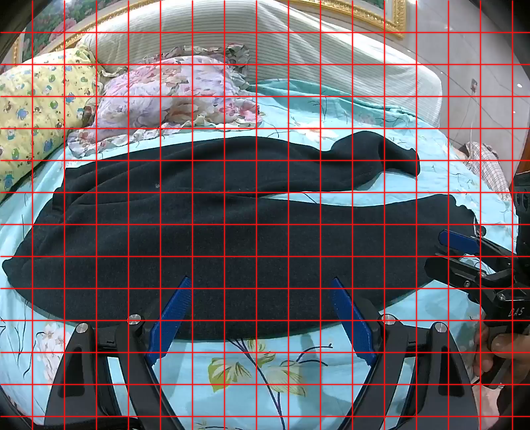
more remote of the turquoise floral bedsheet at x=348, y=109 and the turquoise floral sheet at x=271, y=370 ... turquoise floral bedsheet
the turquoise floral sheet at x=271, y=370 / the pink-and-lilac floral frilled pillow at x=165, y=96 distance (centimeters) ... 50
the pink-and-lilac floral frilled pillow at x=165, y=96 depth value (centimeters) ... 35
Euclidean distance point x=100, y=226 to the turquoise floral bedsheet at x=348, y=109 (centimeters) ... 64
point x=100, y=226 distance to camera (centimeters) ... 17
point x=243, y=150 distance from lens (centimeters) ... 29
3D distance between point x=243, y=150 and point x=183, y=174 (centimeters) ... 10
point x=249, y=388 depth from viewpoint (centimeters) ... 10
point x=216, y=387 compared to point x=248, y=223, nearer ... point x=216, y=387
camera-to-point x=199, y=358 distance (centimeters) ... 11
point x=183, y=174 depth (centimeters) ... 24
